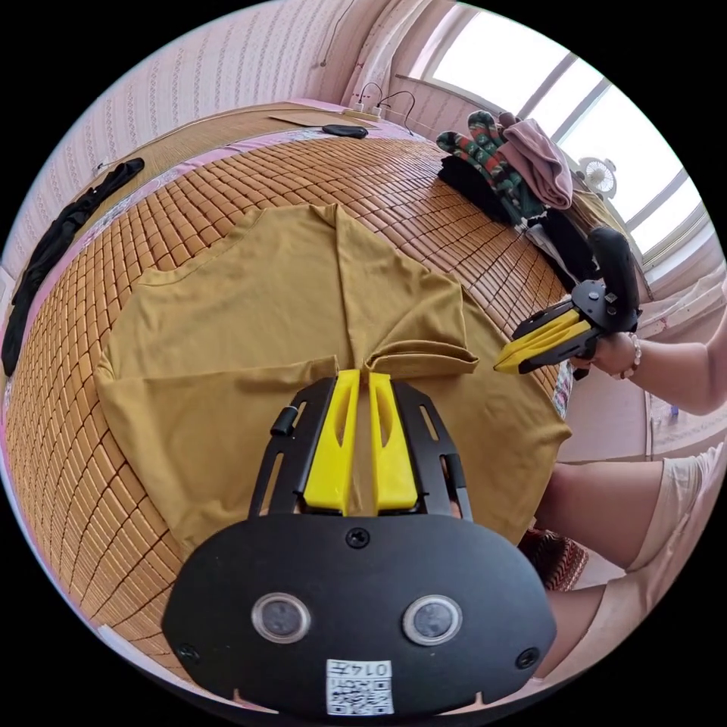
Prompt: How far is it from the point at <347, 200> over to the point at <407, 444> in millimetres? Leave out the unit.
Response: 394

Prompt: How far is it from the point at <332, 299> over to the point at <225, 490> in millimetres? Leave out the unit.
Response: 224

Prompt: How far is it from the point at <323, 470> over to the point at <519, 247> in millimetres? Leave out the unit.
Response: 697

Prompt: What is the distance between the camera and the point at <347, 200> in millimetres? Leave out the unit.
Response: 300

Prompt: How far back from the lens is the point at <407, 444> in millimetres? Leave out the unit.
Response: 80

